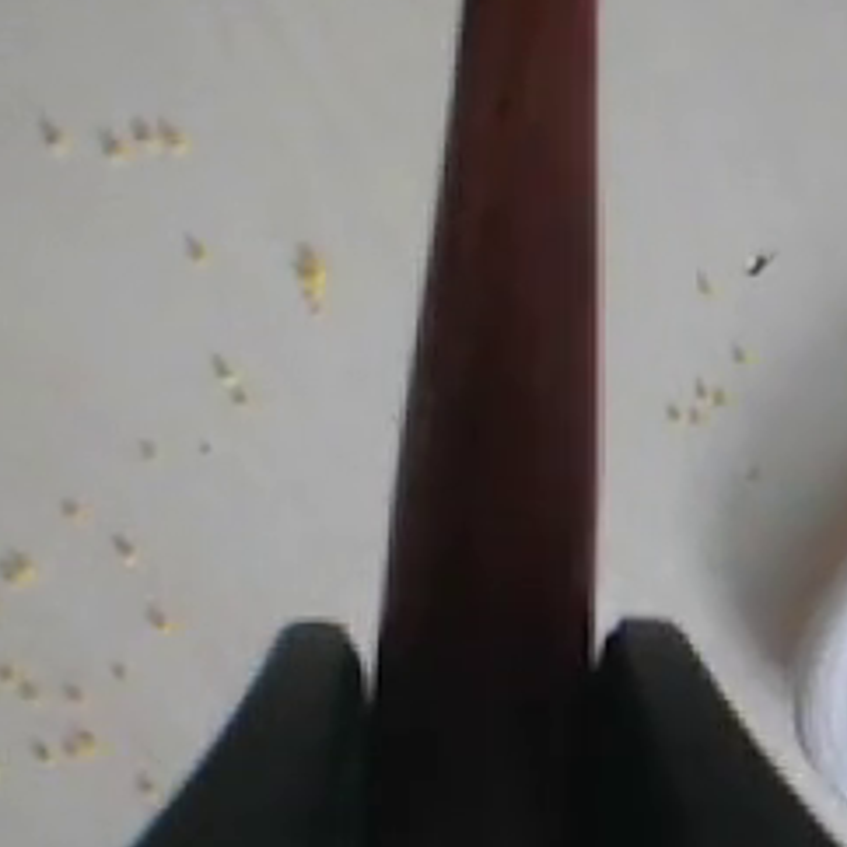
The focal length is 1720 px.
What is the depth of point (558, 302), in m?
0.109
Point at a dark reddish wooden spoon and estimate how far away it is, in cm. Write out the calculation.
Pixel: (488, 575)
Edges: (428, 281), (596, 293)
Apparent size = √((596 − 428)² + (293 − 281)²) = 168 px
Actual size ≈ 1.1 cm
Depth = focal length × actual size / apparent size = 1720 × 1.1 / 168 = 11.3 cm
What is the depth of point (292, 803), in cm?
9.0
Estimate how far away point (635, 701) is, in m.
0.103
